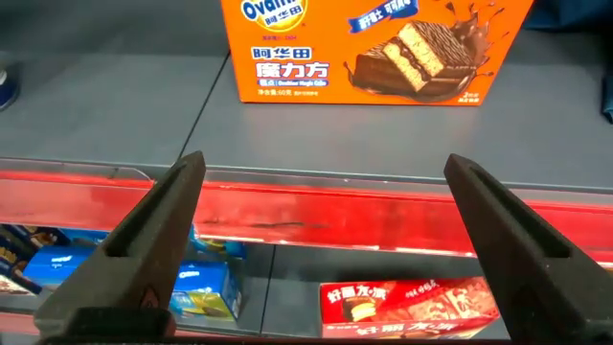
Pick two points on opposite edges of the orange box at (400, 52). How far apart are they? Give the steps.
True size ~ 17.7 cm
Edge pixels: (232, 52), (507, 52)
Size in pixels = 507 - 232 = 275 px
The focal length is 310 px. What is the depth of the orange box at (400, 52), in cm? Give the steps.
Depth = focal length * true size / size in pixels = 310 * 17.7 / 275 = 20.0 cm
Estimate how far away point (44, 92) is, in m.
0.255
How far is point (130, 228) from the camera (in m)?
0.081
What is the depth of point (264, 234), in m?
0.203
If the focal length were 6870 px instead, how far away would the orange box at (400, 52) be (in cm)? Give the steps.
Depth = focal length * true size / size in pixels = 6870 * 17.7 / 275 = 442.2 cm
